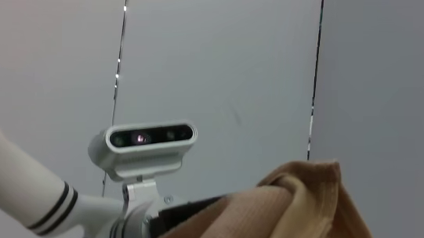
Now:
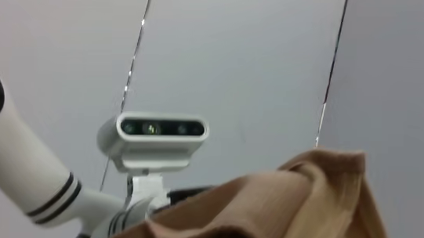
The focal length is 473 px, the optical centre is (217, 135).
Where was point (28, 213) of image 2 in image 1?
[29, 226]
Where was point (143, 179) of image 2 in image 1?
[138, 187]
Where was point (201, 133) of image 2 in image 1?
[190, 136]
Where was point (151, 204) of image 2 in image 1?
[147, 214]
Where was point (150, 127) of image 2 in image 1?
[139, 137]
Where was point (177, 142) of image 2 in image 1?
[167, 148]
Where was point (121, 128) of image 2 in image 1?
[111, 141]
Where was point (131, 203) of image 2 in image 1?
[128, 211]
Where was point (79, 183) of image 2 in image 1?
[75, 192]
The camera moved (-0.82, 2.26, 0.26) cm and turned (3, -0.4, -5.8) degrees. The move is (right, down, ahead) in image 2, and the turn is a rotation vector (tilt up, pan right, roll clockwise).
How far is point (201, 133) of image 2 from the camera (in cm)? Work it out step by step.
Same point in image 1: (190, 136)
Lens distortion: small
Corrected for the turn = (190, 136) rotated by (-3, 0.4, 5.8) degrees = (192, 158)
Parallax in y = 158 - 133 = 25 px
Pixels from centre = 158 - 135 = 23 px
Depth = (focal length × move down - pixels from centre × move ahead) / parallax = (473 × 2.26 - 23 × 0.26) / 25 = (1068.98 - 5.98) / 25 = 1063 / 25 = 42.5 cm
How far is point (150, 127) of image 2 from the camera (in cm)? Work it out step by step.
Same point in image 1: (139, 137)
Lens distortion: small
Corrected for the turn = (139, 137) rotated by (-3, 0.4, 5.8) degrees = (141, 154)
Parallax in y = 154 - 127 = 27 px
Pixels from centre = 154 - 135 = 19 px
Depth = (focal length × move down - pixels from centre × move ahead) / parallax = (473 × 2.26 - 19 × 0.26) / 27 = (1068.98 - 4.94) / 27 = 1064.04 / 27 = 39.4 cm
